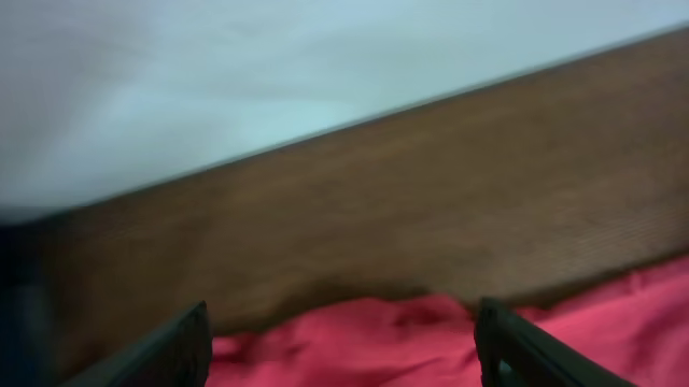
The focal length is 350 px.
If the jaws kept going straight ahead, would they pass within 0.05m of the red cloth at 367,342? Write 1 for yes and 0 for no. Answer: 0
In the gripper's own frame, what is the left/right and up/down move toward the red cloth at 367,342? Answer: 1.3cm to the right, 9.6cm down
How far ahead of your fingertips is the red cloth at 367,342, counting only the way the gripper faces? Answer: around 7.5cm
